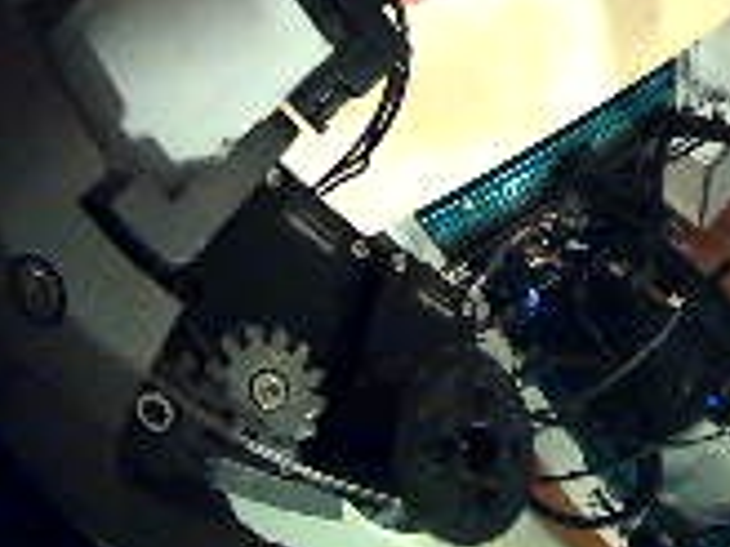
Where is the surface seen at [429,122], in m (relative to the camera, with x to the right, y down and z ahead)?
(0.034, -0.082, 0.177)

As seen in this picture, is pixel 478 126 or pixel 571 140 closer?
pixel 478 126

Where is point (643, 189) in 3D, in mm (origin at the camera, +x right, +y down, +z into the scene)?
(368, -74, 360)

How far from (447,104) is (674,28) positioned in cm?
20.6

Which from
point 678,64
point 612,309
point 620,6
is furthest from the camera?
point 612,309

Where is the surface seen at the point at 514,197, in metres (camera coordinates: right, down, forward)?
(0.143, -0.066, 0.313)

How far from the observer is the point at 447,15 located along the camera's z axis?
12.7cm

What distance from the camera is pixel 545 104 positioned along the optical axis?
0.583ft

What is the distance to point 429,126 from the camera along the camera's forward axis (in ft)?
0.590

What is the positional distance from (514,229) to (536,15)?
9.85 inches

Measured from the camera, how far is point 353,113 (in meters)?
0.167

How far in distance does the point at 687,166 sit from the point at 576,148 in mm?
933

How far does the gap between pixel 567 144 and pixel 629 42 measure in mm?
129

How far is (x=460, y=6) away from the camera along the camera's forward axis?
0.123 metres

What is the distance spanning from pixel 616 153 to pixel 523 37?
24.8cm

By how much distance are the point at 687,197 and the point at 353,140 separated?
1.331 metres

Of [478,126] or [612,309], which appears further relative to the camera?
[612,309]

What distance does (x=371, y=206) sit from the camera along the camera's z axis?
223 mm

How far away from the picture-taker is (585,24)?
132 mm

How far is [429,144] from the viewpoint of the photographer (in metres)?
0.190

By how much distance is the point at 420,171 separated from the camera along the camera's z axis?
0.205 m

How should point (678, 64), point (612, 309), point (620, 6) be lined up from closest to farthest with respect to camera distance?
1. point (620, 6)
2. point (678, 64)
3. point (612, 309)
